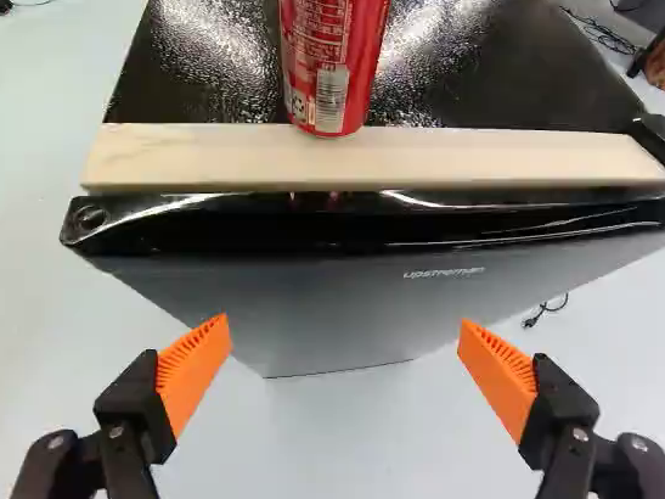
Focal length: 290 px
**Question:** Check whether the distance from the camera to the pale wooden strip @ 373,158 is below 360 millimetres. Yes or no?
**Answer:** yes

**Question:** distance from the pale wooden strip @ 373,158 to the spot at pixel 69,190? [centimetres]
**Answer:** 128 centimetres

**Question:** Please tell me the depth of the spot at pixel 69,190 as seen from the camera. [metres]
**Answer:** 1.05 metres

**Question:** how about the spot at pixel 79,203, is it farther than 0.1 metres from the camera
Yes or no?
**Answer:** yes

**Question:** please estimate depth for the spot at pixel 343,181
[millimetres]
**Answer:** 189 millimetres

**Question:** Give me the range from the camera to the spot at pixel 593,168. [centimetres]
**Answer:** 22 centimetres

